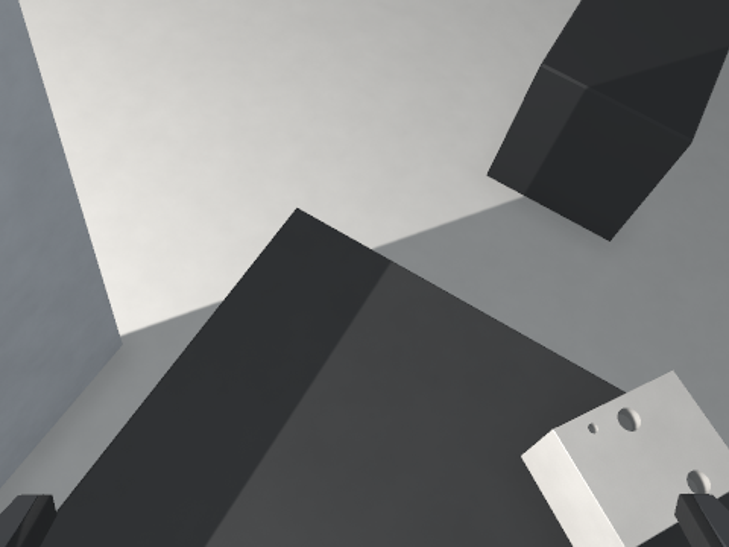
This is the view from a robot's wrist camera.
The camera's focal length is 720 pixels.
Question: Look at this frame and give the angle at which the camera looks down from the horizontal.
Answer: 58 deg

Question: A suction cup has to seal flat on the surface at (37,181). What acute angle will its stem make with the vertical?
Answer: 90 deg

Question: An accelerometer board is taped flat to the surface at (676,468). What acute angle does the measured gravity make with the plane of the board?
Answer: 90 deg

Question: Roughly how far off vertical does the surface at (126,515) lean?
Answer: 90 deg

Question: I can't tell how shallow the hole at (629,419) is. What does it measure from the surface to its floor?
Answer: 0.012 metres

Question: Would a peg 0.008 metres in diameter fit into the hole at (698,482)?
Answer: yep

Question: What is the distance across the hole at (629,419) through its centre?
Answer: 0.016 metres

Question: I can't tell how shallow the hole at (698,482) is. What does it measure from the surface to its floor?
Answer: 0.015 metres

